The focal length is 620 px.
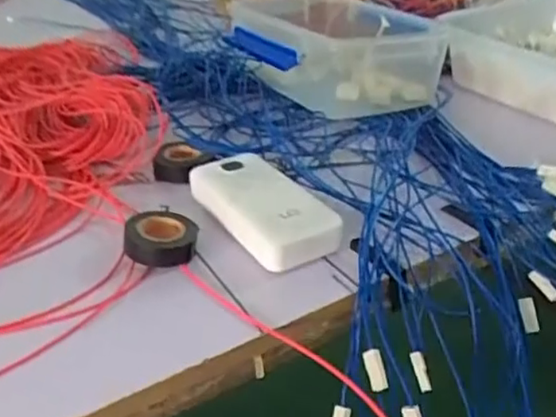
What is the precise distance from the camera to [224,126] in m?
0.655

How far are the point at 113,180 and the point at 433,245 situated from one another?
1.024ft

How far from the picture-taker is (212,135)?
2.096 ft

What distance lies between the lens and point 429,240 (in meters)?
0.489

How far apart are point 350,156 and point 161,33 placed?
48.9cm

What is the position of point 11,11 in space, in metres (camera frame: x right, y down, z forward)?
(-0.507, -0.375, 1.174)

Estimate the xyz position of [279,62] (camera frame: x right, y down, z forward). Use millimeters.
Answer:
(2, -152, 649)

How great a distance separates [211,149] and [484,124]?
323 mm

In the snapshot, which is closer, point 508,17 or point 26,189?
point 26,189

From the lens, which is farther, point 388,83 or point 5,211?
point 388,83

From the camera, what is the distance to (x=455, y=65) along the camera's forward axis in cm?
72.2

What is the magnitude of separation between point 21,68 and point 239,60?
31.0 centimetres

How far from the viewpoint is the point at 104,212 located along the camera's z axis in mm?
520

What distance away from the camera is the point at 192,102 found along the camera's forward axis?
68.4 centimetres

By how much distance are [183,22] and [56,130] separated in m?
0.400

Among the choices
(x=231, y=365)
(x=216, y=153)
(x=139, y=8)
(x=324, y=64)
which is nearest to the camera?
(x=231, y=365)

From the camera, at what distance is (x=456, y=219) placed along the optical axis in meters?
0.507

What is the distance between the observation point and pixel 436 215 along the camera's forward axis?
0.502m

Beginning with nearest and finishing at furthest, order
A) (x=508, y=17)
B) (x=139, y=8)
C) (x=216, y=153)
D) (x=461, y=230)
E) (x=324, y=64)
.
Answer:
(x=461, y=230) → (x=216, y=153) → (x=324, y=64) → (x=508, y=17) → (x=139, y=8)

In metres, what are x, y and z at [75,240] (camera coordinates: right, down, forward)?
(-0.159, 0.025, 0.483)

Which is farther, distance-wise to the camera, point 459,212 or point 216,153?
point 216,153

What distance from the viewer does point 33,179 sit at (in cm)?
53.9

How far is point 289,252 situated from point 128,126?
9.16 inches
